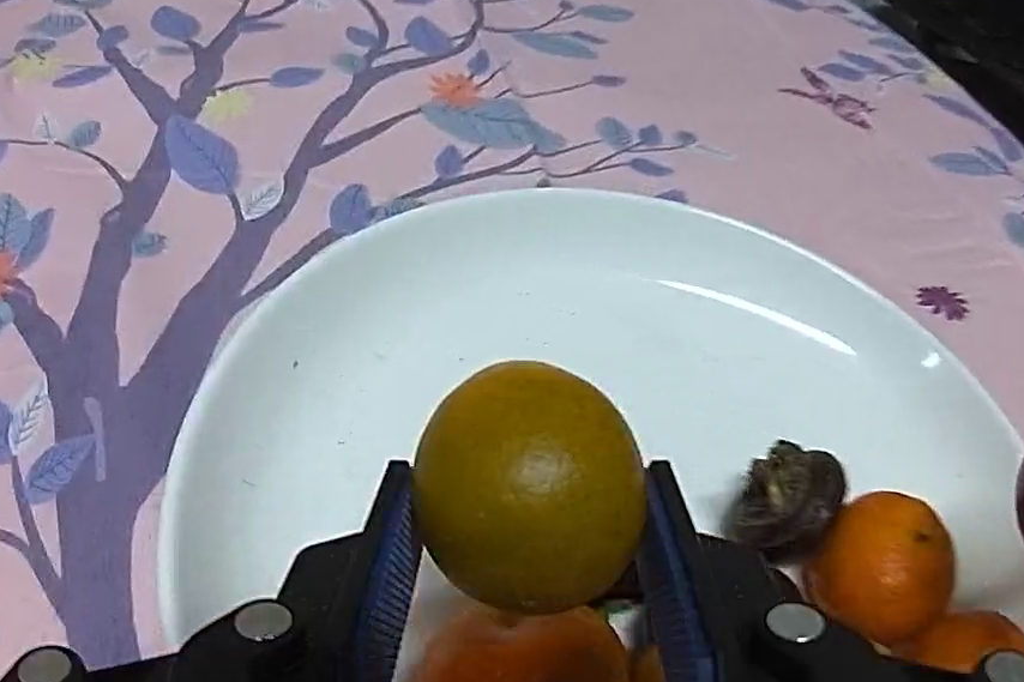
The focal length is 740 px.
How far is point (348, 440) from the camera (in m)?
0.194
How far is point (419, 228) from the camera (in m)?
0.229
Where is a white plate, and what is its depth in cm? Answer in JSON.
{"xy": [726, 338], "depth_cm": 25.0}
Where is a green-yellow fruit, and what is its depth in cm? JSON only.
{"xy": [525, 457], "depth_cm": 10.1}
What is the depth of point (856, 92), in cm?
46.8
